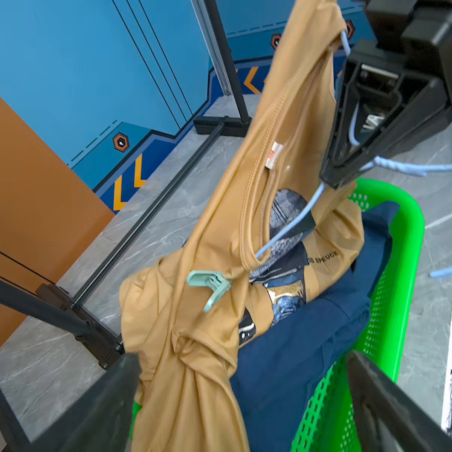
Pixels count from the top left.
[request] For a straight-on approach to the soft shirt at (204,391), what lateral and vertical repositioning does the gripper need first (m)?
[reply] 0.036 m to the left; 0.135 m down
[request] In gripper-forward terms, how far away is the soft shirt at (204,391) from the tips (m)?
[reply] about 0.073 m
